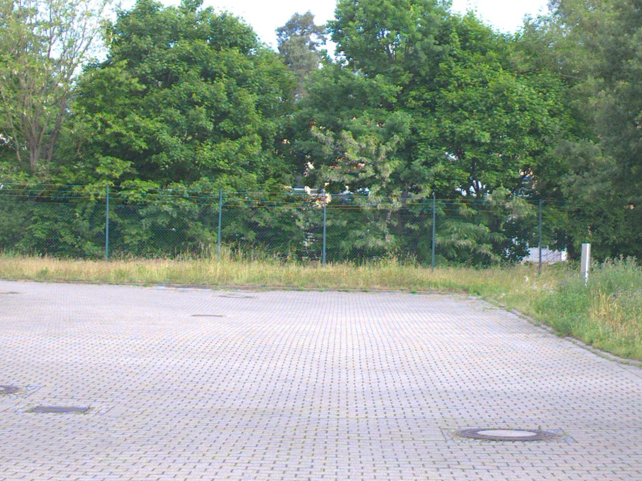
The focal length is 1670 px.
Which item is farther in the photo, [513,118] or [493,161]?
[493,161]

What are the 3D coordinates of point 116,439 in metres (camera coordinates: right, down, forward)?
(-1.53, 1.48, 12.47)

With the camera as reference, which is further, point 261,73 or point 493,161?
point 493,161

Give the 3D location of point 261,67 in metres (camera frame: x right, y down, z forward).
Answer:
(-2.14, -6.18, 60.21)

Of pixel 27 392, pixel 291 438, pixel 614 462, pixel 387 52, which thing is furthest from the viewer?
pixel 387 52

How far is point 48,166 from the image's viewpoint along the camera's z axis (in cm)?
5991

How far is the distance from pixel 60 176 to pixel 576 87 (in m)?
18.5

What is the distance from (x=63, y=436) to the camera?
12691mm

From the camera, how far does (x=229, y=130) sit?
59.5m

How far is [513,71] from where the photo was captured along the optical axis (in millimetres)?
59170

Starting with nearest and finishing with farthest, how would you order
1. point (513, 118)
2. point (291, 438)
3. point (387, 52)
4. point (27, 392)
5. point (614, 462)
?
point (614, 462), point (291, 438), point (27, 392), point (513, 118), point (387, 52)

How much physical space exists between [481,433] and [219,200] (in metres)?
44.9

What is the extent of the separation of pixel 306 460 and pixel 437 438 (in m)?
1.79

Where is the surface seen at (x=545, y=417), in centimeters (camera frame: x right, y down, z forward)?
(194, 152, 1440)

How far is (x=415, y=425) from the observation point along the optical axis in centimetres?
1366

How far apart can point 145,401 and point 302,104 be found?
1877 inches

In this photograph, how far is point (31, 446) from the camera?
1192 cm

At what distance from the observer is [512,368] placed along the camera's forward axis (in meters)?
19.0

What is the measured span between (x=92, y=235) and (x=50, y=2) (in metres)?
8.25

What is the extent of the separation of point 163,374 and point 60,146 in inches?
1730

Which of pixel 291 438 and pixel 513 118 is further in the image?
pixel 513 118

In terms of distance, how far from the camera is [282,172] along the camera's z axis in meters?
59.9

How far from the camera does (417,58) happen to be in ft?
208
